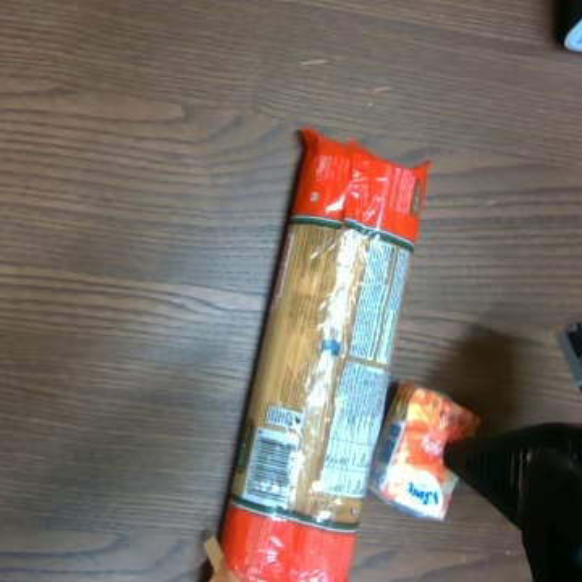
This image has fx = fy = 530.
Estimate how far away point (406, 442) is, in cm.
32.8
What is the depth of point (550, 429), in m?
0.282
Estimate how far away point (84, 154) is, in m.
0.348
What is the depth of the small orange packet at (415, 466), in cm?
33.3
